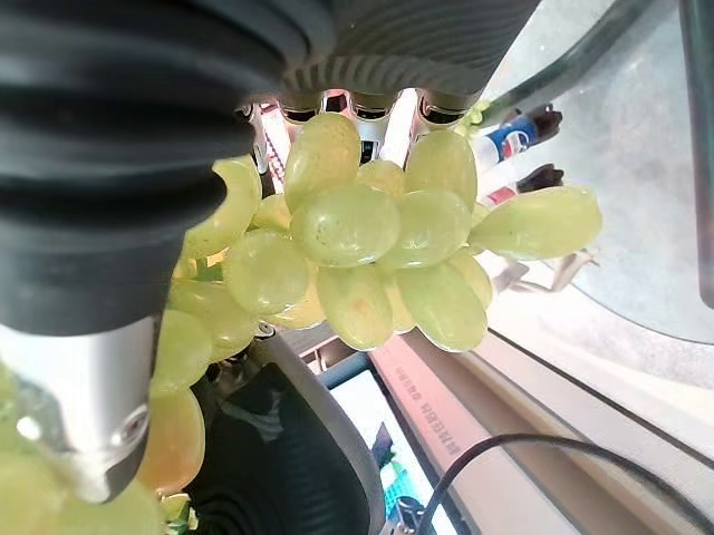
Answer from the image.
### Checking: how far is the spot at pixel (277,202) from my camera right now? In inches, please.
I'd say 4.6 inches.

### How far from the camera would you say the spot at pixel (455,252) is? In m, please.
0.104 metres from the camera.

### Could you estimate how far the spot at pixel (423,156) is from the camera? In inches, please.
Roughly 4.4 inches.

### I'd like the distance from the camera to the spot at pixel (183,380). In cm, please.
It's roughly 9.1 centimetres from the lens.

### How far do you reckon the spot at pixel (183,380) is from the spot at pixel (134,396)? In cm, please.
About 2.6 centimetres.

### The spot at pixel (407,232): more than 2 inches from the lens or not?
Yes

